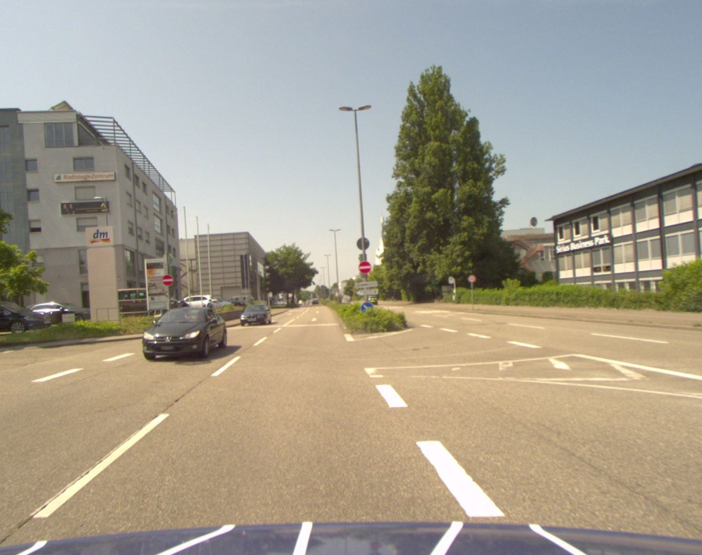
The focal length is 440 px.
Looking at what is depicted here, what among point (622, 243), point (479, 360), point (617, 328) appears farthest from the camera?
point (622, 243)

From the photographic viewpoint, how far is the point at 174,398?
7.26m

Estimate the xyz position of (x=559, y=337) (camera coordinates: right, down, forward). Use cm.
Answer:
(716, 216, 1632)

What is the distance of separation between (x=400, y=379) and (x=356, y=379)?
871 mm

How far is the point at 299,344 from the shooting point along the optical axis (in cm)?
1553

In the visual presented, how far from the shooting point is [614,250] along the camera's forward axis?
1841 inches

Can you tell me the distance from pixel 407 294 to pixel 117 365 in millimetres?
70927

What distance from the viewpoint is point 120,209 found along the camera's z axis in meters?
40.6

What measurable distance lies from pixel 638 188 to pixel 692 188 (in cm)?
557

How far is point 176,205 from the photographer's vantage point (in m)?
66.2

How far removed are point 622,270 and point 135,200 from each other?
162ft

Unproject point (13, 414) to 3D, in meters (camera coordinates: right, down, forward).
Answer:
(-5.18, 2.10, 6.18)

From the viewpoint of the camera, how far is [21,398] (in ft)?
23.9

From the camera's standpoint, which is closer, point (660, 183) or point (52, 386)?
point (52, 386)

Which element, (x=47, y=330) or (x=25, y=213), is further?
(x=25, y=213)

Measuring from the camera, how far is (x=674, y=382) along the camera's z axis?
824 centimetres

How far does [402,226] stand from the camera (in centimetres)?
6245

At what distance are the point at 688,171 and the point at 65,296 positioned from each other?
53.9 m

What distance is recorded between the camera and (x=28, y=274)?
94.0ft

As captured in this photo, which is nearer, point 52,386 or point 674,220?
point 52,386

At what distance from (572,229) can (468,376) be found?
166ft

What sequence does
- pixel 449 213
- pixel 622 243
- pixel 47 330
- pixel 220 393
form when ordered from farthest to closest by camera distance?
pixel 449 213 → pixel 622 243 → pixel 47 330 → pixel 220 393

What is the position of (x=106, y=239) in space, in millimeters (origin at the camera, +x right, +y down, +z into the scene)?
(-12516, -1919, 21458)
